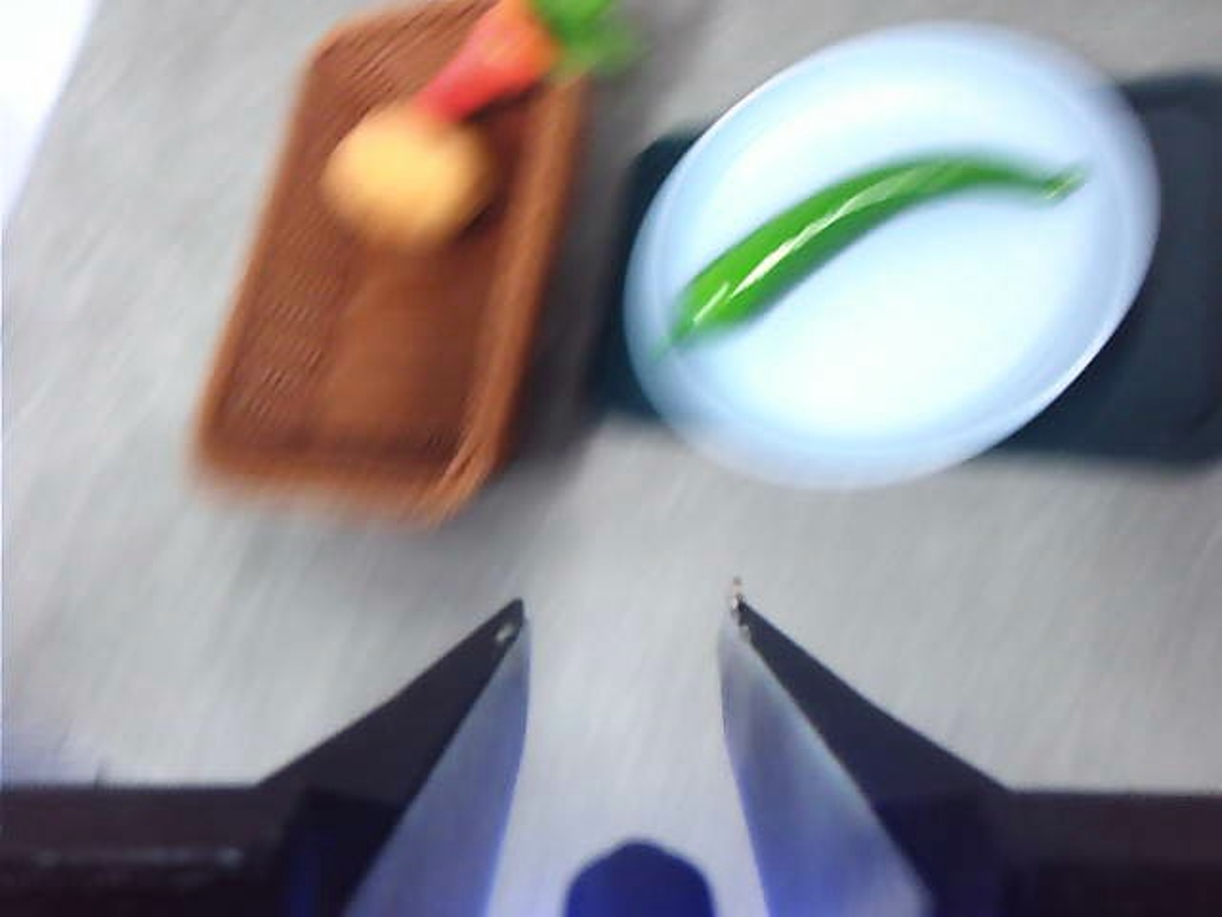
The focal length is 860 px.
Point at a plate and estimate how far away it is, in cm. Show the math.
Location: (898, 383)
Edges: (697, 448), (1079, 65)
Apparent size = √((1079 − 697)² + (448 − 65)²) = 541 px
Actual size ≈ 22.2 cm
Depth = focal length × actual size ÷ apparent size = 860 × 22.2 ÷ 541 = 35.3 cm
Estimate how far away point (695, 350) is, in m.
0.381
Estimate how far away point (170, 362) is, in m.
0.577
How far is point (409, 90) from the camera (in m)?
0.476
